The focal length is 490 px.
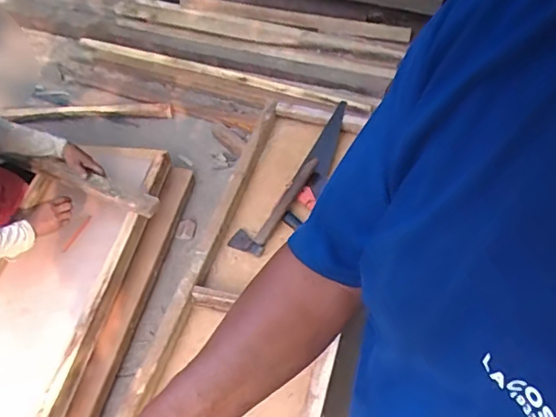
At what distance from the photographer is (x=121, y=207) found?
153.2cm

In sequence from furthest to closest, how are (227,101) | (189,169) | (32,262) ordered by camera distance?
(227,101)
(189,169)
(32,262)

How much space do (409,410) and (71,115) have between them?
76.11 inches

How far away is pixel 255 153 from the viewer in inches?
55.37

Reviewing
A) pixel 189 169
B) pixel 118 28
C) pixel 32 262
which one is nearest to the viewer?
pixel 32 262

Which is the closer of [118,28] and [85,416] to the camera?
[85,416]

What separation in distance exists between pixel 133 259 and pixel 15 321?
0.368m

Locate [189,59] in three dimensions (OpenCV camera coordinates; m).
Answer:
(-0.361, -0.610, 2.003)

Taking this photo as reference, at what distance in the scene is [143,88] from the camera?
2016 mm

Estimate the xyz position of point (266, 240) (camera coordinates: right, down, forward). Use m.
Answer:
(-0.030, 0.084, 1.280)

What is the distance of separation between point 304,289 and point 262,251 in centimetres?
82.4

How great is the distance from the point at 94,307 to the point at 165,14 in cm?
128.2

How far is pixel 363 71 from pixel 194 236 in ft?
2.877

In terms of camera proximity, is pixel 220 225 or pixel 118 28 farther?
pixel 118 28

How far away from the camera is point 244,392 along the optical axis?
439 millimetres

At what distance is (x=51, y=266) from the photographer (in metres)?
1.442

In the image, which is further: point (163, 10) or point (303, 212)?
point (163, 10)

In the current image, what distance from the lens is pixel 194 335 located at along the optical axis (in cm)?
112.8

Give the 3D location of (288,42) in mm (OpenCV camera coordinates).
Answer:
(40, -641, 1886)

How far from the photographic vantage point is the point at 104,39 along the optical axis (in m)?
2.159

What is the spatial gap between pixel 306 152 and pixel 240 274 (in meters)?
0.416

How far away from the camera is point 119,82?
205.9 cm

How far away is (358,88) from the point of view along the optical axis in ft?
5.871
